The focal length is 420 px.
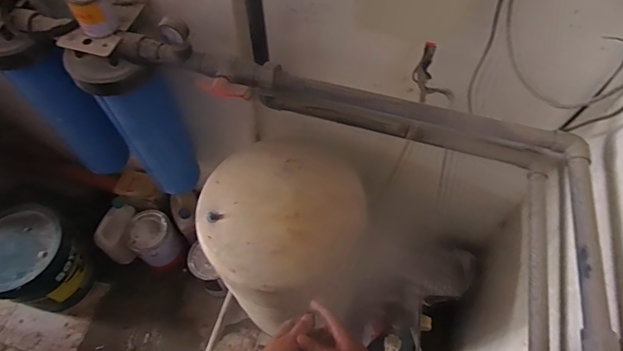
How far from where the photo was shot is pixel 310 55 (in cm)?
85.1

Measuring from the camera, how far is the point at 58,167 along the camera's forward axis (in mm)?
1662

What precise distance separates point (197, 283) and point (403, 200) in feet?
2.762

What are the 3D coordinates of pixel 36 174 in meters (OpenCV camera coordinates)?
(-1.085, -0.003, 1.640)

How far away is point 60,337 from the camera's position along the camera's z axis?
1.497 m

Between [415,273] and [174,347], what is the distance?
35.93 inches

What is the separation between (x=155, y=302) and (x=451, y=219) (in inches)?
43.05

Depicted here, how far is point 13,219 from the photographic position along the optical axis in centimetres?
137.2

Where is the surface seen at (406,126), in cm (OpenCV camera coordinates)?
(20.4, -10.6, 90.1)

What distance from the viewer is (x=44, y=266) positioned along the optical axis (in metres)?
1.305

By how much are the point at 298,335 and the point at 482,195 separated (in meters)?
0.776

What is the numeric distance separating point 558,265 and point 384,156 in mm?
507

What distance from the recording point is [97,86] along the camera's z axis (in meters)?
0.860

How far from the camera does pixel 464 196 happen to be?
1.196 metres

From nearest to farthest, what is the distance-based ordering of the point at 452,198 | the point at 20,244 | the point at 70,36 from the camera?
the point at 70,36 → the point at 452,198 → the point at 20,244

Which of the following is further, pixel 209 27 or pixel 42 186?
pixel 42 186

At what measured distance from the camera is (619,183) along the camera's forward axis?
26.24 inches

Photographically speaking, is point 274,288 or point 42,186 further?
point 42,186

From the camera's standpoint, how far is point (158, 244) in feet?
4.996

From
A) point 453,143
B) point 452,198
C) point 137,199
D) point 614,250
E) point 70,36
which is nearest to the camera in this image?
point 614,250

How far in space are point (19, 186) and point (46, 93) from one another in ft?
2.827

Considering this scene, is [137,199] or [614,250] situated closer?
[614,250]

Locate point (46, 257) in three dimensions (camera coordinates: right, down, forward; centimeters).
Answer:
(-83.5, 25.9, 131.3)
